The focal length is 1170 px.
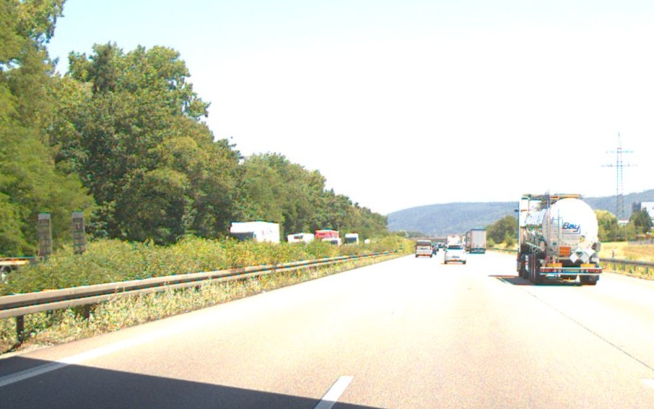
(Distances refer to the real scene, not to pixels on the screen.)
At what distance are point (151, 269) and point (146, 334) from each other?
646 cm

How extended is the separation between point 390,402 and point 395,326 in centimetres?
1038

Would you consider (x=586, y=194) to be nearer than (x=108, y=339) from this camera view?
No

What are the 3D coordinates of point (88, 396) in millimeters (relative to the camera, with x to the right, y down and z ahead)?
(-2298, 1783, 11699)

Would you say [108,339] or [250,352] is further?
[108,339]

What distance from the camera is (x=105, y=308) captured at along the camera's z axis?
65.8 ft

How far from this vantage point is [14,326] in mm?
19208

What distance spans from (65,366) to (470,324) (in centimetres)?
928

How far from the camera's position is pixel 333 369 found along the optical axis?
14112 mm

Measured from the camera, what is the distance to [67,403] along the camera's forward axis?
441 inches

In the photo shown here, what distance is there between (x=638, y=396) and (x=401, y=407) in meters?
2.52

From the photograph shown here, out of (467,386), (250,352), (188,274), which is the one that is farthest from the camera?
(188,274)

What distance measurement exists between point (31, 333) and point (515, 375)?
27.7 feet

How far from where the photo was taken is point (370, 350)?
1646 cm

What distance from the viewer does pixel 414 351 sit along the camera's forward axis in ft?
54.1

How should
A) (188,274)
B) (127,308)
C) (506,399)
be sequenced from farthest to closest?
(188,274) > (127,308) > (506,399)

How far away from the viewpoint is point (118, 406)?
11.1m

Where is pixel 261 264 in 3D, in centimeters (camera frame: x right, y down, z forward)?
(-208, 188, 3848)

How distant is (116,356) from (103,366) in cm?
112

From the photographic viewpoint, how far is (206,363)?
1484 cm

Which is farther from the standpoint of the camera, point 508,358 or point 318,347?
point 318,347

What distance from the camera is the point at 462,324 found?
21.7 meters

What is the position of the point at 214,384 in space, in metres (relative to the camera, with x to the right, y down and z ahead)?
(-1.20, 1.84, 12.74)
